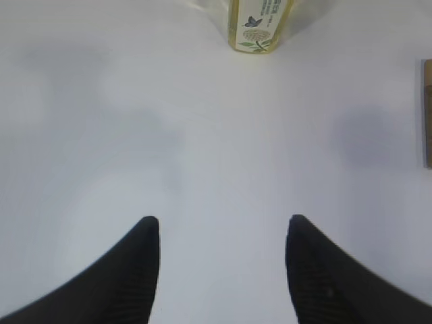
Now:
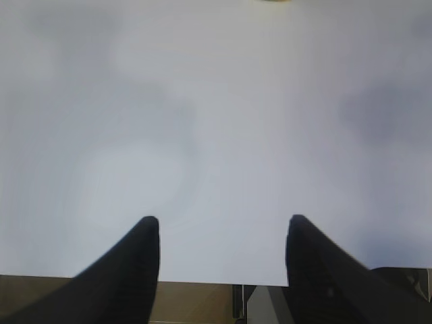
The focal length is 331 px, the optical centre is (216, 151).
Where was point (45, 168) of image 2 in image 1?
[30, 212]
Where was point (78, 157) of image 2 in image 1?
[64, 201]
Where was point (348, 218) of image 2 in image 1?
hidden
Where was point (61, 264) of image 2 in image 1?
hidden
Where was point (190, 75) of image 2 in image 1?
[176, 120]
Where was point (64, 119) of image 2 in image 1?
[51, 163]
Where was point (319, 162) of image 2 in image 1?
[300, 204]
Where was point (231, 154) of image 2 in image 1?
[216, 196]
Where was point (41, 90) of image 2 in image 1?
[30, 134]
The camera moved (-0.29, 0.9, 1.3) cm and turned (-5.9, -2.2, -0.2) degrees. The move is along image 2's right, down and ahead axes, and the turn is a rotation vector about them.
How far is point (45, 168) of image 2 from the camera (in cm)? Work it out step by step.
Match in image 1: (30, 212)
Lens distortion: small
Without the rotation = (30, 212) rotated by (5.9, 2.2, 0.2) degrees = (49, 176)
Shift in y = 176 − 168 = 8 px, too small to triangulate
Estimated depth ≈ 37.6 cm
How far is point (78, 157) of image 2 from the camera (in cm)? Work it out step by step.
Match in image 1: (64, 201)
Lens distortion: small
Without the rotation = (64, 201) rotated by (5.9, 2.2, 0.2) degrees = (80, 166)
Shift in y = 166 − 157 = 9 px, too small to triangulate
Estimated depth ≈ 37.5 cm
